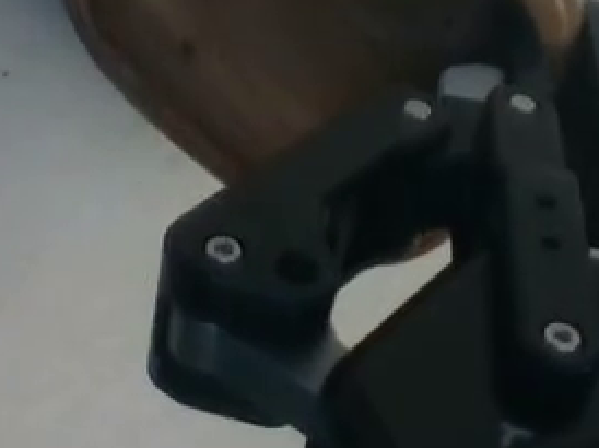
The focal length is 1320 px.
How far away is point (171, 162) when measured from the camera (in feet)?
1.033

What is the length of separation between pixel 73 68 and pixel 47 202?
39 mm

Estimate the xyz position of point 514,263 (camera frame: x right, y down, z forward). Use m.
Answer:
(0.024, 0.004, 0.148)

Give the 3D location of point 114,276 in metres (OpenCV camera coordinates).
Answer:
(-0.046, 0.013, 0.337)

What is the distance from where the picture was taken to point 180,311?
154mm

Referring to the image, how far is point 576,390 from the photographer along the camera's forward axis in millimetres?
136

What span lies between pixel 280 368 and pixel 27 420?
0.752ft

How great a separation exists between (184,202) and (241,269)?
0.177 meters

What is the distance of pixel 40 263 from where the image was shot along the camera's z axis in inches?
12.84

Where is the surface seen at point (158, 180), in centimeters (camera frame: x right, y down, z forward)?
(-3.3, -1.0, 31.8)

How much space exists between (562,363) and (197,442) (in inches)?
10.78

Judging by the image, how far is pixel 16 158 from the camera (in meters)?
0.301

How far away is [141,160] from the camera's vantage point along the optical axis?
0.312 meters

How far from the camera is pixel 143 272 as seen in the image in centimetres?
33.9

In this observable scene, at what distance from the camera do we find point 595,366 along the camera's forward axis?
13.8cm

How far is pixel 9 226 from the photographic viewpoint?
0.315 m
